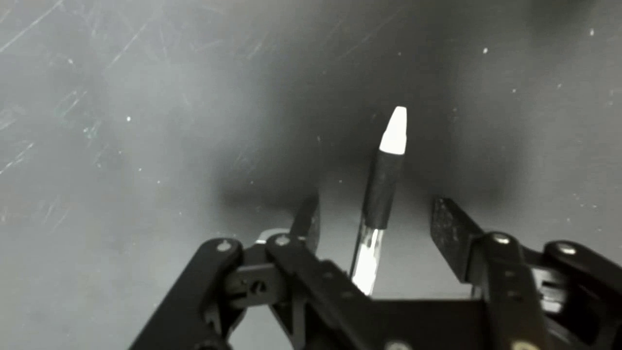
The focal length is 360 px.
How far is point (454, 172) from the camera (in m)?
0.164
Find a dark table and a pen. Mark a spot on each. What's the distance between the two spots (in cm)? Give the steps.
Dark table: pixel (112, 272), depth ≈ 16.8 cm
Pen: pixel (383, 191), depth ≈ 15.9 cm
Difference in the image plane ≈ 13.2 cm
Depth difference = 16.8 - 15.9 = 0.9 cm
Distance = √(difference in the image plane² + depth difference²) = √(13.2² + 0.9²) = 13.2 cm
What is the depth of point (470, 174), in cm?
16.5
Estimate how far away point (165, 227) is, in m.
0.163
